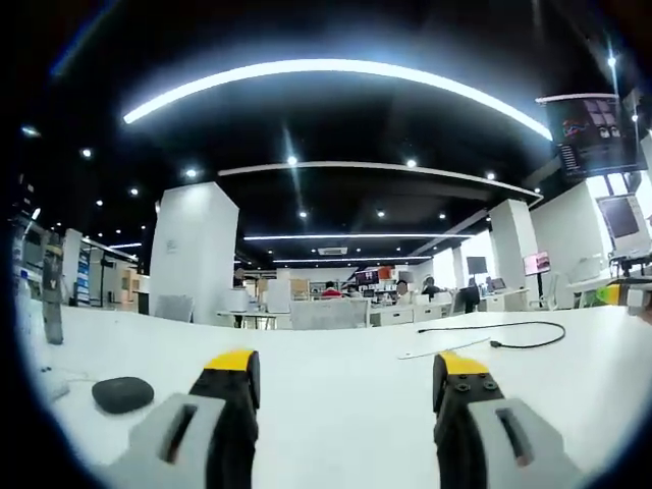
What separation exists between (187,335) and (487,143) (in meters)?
3.863

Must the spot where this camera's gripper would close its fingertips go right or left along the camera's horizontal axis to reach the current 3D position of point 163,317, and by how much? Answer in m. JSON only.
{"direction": "left", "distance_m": 1.196}

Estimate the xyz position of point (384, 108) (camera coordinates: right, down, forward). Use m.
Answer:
(0.507, -1.667, 2.086)

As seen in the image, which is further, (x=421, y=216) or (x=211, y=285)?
(x=421, y=216)

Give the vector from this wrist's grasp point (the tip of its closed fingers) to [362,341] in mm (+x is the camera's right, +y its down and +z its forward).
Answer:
(77, 277, 599)

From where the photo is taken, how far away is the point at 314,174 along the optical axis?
3.323 metres

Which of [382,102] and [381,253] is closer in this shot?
[382,102]

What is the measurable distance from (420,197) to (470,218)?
216.5 cm

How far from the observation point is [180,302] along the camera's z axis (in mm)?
1108

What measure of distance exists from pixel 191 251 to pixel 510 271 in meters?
5.583

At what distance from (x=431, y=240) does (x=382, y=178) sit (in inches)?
126.25

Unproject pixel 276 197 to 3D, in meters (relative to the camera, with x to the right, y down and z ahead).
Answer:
(-1.252, -1.036, 3.940)

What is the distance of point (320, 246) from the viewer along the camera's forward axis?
18.772 feet

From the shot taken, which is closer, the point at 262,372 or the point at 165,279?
the point at 262,372

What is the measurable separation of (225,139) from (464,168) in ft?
12.347

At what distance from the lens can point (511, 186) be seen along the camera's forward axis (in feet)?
9.918

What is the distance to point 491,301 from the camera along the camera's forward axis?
2.481 metres

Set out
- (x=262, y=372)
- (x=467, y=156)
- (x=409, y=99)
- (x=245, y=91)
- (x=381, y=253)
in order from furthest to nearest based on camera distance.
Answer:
(x=381, y=253) > (x=467, y=156) > (x=409, y=99) > (x=245, y=91) > (x=262, y=372)

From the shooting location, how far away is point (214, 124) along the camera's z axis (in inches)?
79.44

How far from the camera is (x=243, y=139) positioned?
2.393 metres

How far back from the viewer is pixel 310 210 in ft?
14.914

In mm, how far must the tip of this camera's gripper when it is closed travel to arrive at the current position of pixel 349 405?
218

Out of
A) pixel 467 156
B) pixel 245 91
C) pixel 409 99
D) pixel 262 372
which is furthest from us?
pixel 467 156

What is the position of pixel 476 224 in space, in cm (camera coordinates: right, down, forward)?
(394.4, -76.2, 536.9)

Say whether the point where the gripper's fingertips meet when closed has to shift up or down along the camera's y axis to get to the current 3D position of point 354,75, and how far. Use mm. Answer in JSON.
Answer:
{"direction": "up", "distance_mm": 1823}

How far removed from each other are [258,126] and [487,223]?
618.6 cm

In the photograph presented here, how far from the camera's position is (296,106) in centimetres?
202.1
